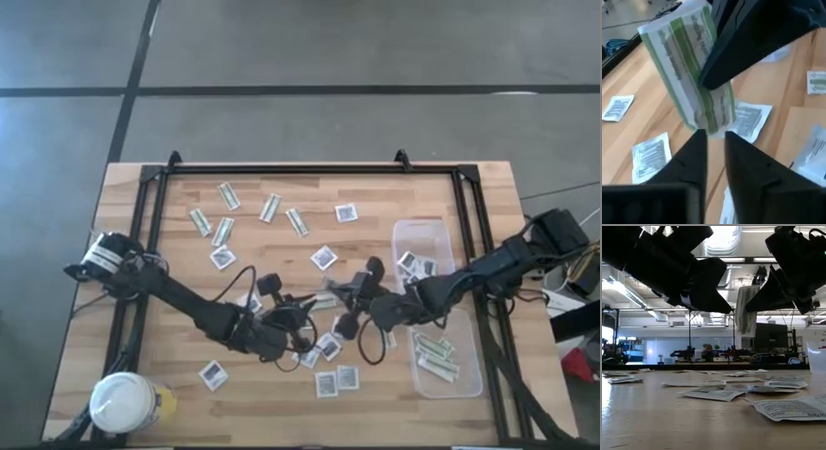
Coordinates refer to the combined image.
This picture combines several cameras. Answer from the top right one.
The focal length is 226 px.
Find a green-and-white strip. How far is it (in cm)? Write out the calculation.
Location: (691, 67)
Endpoints: (670, 13), (726, 125)
Apparent span = √((726 - 670)² + (125 - 13)²) = 125 px
Actual span ≈ 7.7 cm
Depth = focal length × actual span / apparent span = 226 × 7.7 / 125 = 13.9 cm
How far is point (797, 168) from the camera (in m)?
0.197
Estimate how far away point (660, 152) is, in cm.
26.9
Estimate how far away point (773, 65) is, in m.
0.315
